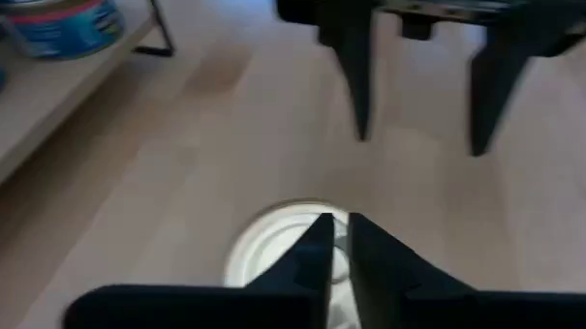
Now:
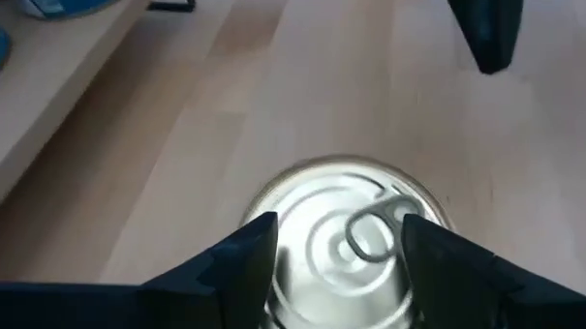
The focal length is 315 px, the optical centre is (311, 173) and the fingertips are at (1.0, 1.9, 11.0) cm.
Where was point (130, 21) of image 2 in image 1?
[115, 63]
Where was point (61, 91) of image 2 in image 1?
[44, 120]
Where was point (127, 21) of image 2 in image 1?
[110, 65]
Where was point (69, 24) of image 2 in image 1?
[60, 65]
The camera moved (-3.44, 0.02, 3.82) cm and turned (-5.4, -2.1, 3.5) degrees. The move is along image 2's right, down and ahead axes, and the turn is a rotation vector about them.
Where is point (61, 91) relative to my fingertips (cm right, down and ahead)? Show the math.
In image 1: (44, 120)
Lens distortion: small
Without the rotation = (44, 120) rotated by (5.4, 2.1, -3.5) degrees = (55, 107)
Shift in y = 107 - 91 = 16 px
Pixels from centre = 107 - 173 = -66 px
Depth = (focal length · move down - pixels from centre · move ahead) / shift = (315 · 0.02 - (-66) · 3.82) / 16 = (6.3 - (-252.12)) / 16 = 258.42 / 16 = 16.2 cm
Right of the camera ≈ -13.1 cm
Down from the camera ≈ -4.3 cm
Offset = (right, down, depth) - fingertips = (-13.1, -4.3, 16.2) - (1.0, 1.9, 11.0) = (-14.1, -6.2, 5.2) cm
Between the fingers? no
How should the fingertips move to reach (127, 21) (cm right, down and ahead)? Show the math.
In image 1: (110, 65)
Lens distortion: small
Without the rotation = (110, 65) rotated by (5.4, 2.1, -3.5) degrees = (112, 46)
Shift in y = 46 - 21 = 25 px
Pixels from centre = 46 - 173 = -127 px
Depth = (focal length · move down - pixels from centre · move ahead) / shift = (315 · 0.02 - (-127) · 3.82) / 25 = (6.3 - (-485.14)) / 25 = 491.44 / 25 = 19.7 cm
Right of the camera ≈ -11.7 cm
Down from the camera ≈ -9.6 cm
Offset = (right, down, depth) - fingertips = (-11.7, -9.6, 19.7) - (1.0, 1.9, 11.0) = (-12.7, -11.5, 8.7) cm
Between the fingers? no
